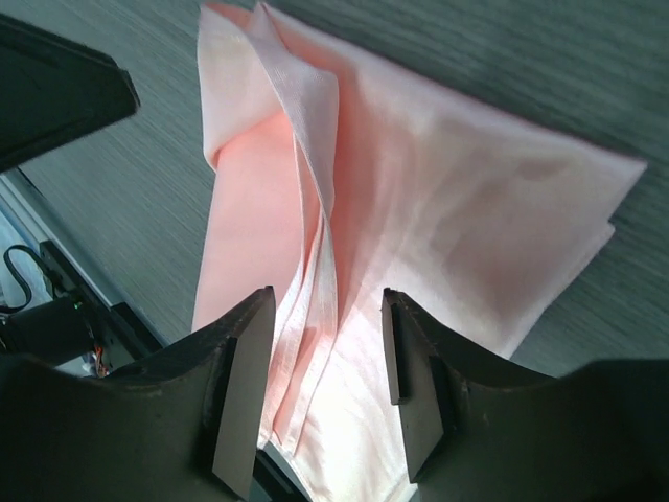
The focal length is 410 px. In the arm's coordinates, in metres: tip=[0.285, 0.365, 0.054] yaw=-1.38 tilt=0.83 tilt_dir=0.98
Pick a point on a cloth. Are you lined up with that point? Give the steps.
Cloth: at (368, 178)
Where the gripper would land, going straight down: (375, 274)
Offset right in the picture ~ -0.001 m
Offset up in the picture ~ 0.041 m
Picture right, in the arm's axes = (cos(yaw), sin(yaw)) = (cos(-1.38), sin(-1.38)) = (0.190, -0.982)
Picture up, in the arm's axes = (-sin(yaw), cos(yaw)) = (0.982, 0.190)
Move = offset right * picture right + offset up * picture up = -0.001 * (0.190, -0.982) + 0.041 * (0.982, 0.190) = (0.040, 0.009) m
Target = tip + move = (0.285, 0.365) + (0.040, 0.009) = (0.325, 0.374) m
Distance to move = sqrt(0.040**2 + 0.009**2) = 0.041 m
Lined up (within 0.02 m)? 0.041 >= 0.02, so no
